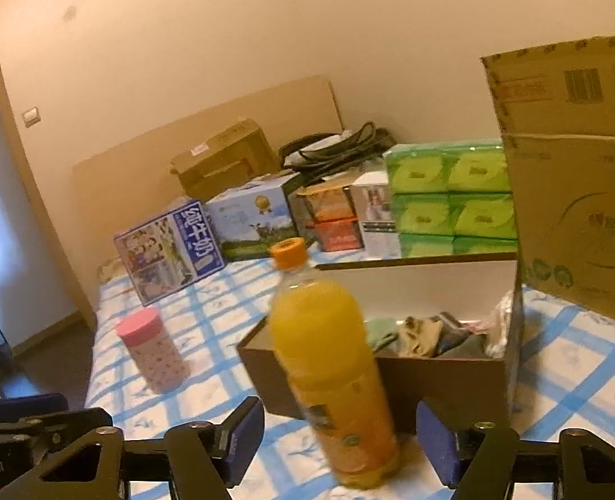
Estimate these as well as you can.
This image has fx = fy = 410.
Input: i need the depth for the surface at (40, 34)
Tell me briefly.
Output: 152.7 centimeters or so.
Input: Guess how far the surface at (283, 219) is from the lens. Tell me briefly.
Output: 113.7 centimeters from the camera.
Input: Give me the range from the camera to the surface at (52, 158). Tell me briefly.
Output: Roughly 168.9 centimeters.
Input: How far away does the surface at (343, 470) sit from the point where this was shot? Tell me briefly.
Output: 39.4 centimeters.
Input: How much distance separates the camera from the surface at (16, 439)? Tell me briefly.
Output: I'd estimate 12.8 centimeters.
